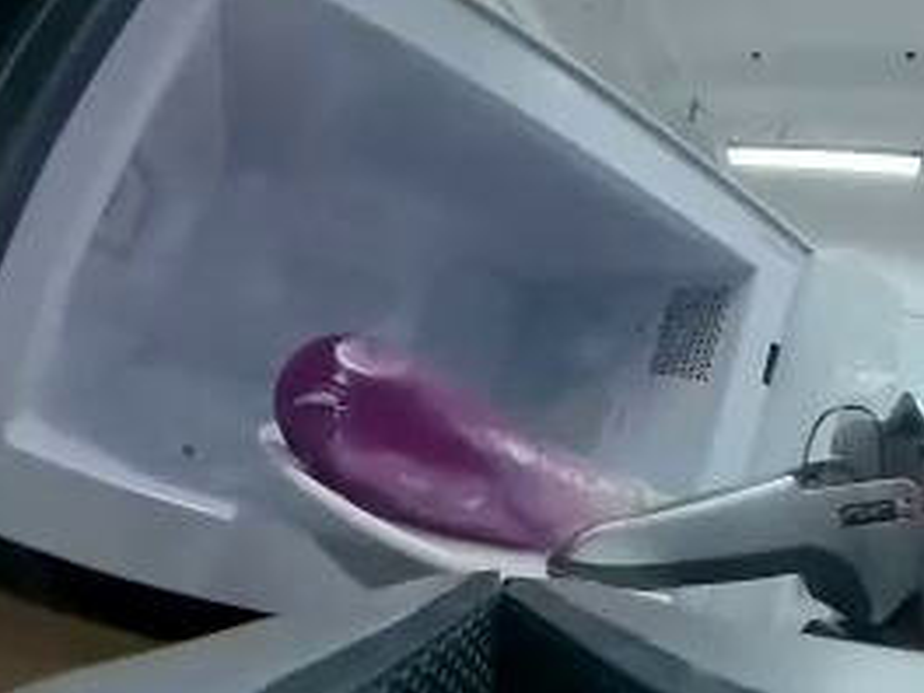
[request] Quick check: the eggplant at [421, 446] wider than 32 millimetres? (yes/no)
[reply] Yes.
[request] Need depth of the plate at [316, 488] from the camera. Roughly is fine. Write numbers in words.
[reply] One hundred thirty-two millimetres.
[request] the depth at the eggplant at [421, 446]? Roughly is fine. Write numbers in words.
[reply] One hundred forty-seven millimetres.
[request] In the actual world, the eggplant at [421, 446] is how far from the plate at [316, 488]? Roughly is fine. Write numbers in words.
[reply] Thirty-one millimetres.
